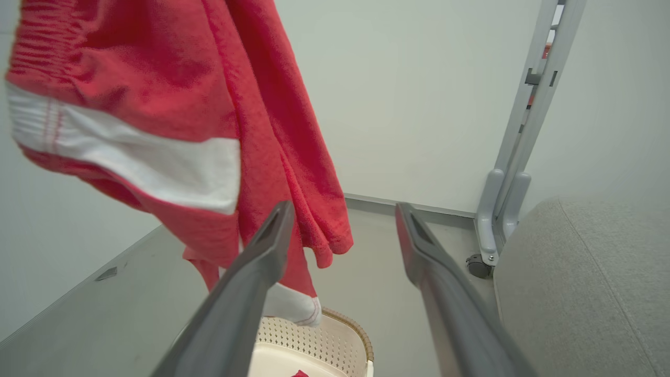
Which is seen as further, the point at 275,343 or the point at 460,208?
the point at 460,208

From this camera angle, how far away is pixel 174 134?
0.101 m

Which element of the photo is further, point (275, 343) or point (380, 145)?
point (380, 145)

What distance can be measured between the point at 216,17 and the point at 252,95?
33 millimetres

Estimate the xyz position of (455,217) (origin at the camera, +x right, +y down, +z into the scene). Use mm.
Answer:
(429, 108, 910)

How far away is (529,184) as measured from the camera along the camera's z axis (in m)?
0.699

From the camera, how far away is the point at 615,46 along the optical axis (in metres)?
0.509

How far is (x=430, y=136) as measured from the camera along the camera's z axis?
733mm

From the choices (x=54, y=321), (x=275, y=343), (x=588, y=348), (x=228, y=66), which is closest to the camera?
(x=228, y=66)

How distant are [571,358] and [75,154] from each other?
445mm

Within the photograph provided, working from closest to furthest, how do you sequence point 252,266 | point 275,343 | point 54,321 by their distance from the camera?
point 252,266
point 275,343
point 54,321

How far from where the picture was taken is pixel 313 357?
1.647ft

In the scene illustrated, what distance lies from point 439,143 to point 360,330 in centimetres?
54.3

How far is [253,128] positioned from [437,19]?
666mm

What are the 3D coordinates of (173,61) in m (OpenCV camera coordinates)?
(-0.063, -0.050, 0.099)

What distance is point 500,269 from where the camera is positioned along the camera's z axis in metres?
0.513

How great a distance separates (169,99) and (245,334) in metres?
0.091

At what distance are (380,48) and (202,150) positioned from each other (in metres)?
0.678

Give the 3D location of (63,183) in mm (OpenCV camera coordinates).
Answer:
(-585, -9, 530)

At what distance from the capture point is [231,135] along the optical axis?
0.117 metres

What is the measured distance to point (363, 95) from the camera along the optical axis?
2.418 ft

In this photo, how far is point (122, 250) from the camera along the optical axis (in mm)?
679

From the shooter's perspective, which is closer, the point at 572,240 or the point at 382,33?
the point at 572,240
